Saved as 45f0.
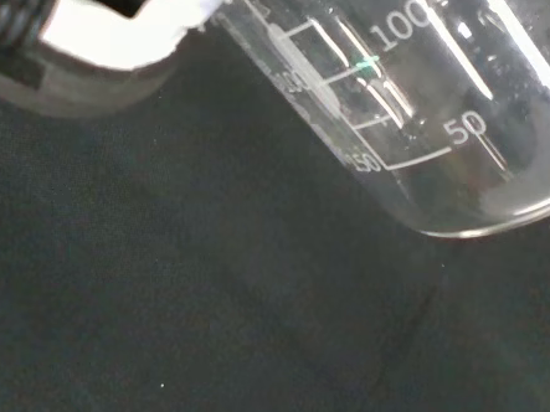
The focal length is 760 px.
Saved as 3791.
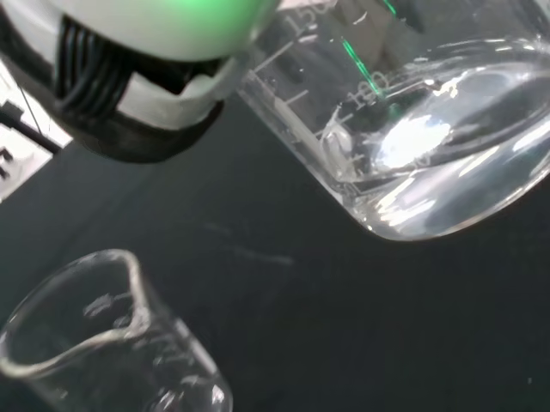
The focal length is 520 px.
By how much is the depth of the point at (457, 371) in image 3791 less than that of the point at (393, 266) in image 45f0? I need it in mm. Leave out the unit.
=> 69
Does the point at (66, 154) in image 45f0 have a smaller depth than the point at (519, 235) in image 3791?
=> Yes.
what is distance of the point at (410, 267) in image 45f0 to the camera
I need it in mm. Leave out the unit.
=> 321
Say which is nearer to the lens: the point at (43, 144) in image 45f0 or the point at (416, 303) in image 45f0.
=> point at (43, 144) in image 45f0
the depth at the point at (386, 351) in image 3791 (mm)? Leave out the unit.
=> 271
